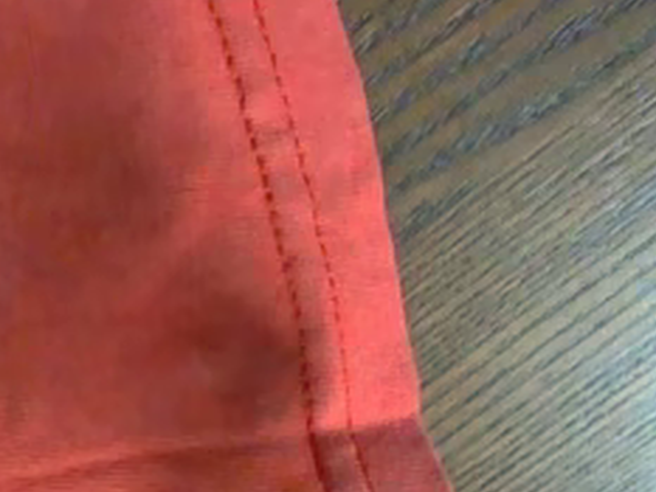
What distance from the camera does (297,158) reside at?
140 millimetres

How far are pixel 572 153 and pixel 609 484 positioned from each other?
5.4cm

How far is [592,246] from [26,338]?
9.0 centimetres

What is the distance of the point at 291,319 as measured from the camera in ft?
0.471

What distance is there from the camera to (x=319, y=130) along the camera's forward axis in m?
0.140

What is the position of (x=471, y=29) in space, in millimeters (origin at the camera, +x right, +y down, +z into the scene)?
(20, -31, 139)

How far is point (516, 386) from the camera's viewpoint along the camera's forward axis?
14.9 cm

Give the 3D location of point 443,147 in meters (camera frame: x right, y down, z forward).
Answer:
(0.017, -0.015, 0.142)

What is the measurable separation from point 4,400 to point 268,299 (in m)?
0.047

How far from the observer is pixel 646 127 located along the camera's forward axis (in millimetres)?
143

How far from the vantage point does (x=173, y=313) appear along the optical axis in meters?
0.143

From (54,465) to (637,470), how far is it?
9.5 centimetres

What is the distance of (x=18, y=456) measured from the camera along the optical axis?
0.146 m

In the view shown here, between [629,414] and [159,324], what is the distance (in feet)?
0.250

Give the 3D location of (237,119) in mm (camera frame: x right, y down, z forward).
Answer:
(-14, -19, 139)

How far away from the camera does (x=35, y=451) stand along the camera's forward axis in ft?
0.480

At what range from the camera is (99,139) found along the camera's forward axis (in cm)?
13.8
